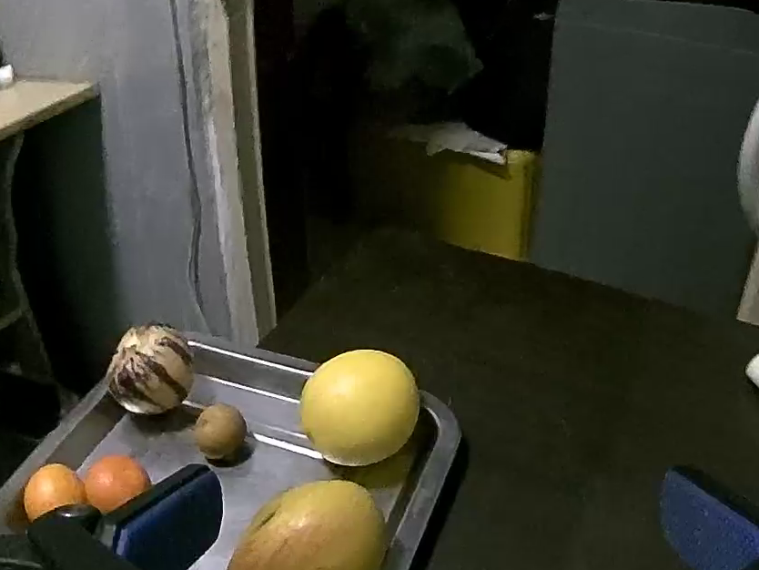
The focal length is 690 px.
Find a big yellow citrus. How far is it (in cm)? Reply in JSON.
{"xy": [359, 406], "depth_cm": 32.7}
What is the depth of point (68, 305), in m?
1.240
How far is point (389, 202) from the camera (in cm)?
186.5
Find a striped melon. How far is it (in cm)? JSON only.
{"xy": [152, 368], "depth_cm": 34.6}
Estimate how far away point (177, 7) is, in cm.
81.4
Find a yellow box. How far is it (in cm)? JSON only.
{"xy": [480, 199], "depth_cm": 175.6}
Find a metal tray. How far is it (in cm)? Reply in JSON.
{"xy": [439, 450], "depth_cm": 34.5}
